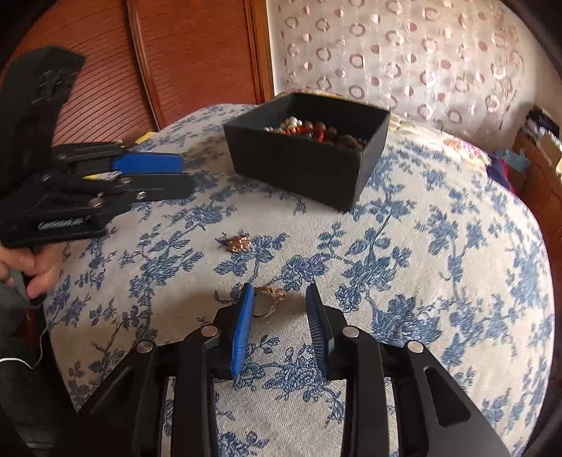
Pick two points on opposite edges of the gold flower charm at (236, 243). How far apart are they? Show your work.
Actual span ≈ 1.8 cm
Endpoints: (227, 243), (251, 243)
Span in pixels = 251 - 227 = 24 px
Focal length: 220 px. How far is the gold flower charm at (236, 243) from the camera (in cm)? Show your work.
Distance = focal length * actual span / span in pixels = 220 * 1.8 / 24 = 16.5 cm
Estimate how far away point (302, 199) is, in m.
0.184
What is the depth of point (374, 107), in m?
0.190
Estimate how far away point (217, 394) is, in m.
0.094
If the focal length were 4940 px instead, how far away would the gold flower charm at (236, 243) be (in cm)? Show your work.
Distance = focal length * actual span / span in pixels = 4940 * 1.8 / 24 = 370.5 cm
